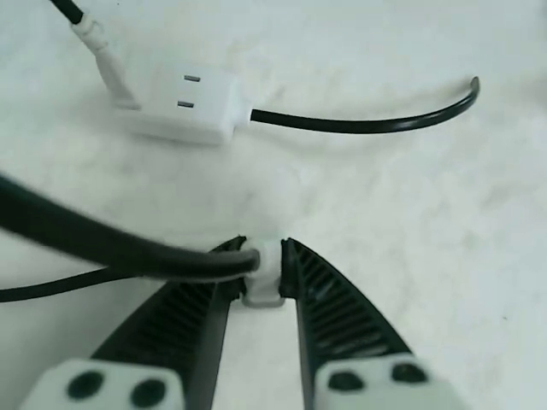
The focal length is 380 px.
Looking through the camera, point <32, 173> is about 161 mm away.
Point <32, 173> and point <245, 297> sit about 107 mm from each other.
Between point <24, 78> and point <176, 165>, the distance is 78 mm.
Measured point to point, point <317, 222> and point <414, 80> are 79 mm apart.
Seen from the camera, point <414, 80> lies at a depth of 174 mm.
